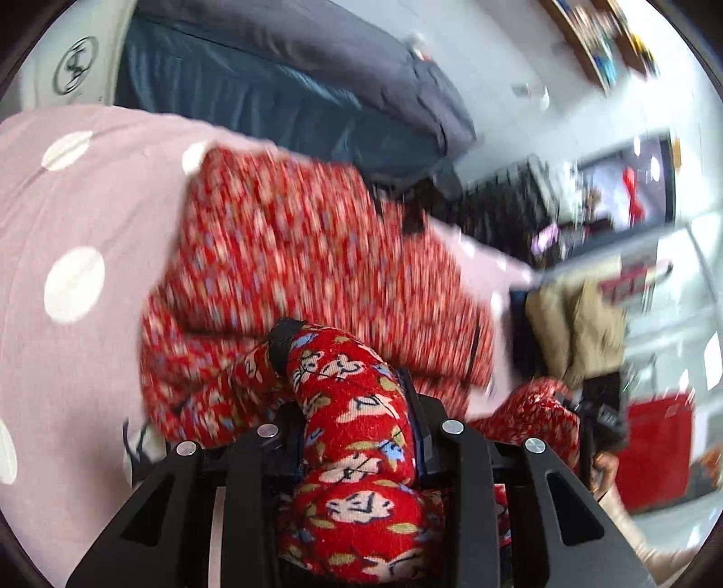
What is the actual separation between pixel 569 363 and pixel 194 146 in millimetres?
809

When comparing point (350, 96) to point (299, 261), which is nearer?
point (299, 261)

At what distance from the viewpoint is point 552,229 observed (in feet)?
3.584

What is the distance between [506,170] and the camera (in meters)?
1.330

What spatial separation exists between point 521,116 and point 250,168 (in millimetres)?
1527

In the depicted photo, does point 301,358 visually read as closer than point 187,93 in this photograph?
Yes

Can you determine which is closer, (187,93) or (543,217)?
(187,93)

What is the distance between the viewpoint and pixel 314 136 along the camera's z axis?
79.9 centimetres

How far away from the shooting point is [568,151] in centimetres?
111.6

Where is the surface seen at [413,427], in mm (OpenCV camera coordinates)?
(16, 37, 77)

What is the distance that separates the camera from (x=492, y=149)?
1287mm

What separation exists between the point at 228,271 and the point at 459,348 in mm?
289

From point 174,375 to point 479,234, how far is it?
5.018 feet

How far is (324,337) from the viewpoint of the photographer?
10.1 cm

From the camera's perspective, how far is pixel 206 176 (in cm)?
21.1

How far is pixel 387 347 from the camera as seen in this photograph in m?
0.277

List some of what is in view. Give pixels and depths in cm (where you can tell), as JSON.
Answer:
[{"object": "jacket", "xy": [289, 253], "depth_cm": 23.7}, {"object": "sheet", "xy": [91, 217]}]

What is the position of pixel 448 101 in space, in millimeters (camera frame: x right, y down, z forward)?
(293, -669, 714)
